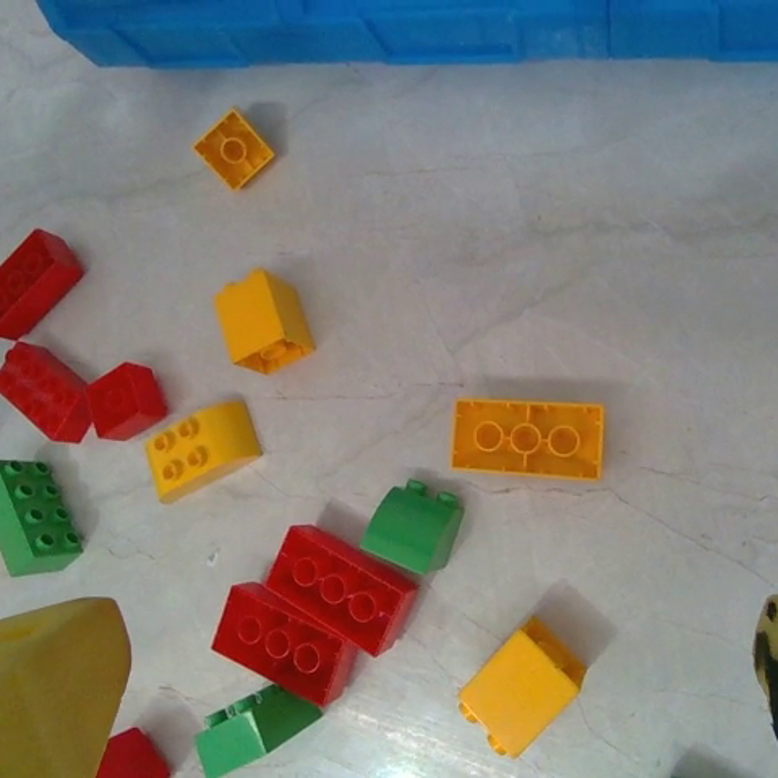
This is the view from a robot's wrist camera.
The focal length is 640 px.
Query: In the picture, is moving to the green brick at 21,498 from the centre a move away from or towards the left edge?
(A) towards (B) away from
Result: A
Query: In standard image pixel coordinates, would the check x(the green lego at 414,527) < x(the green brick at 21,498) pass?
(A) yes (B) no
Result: B
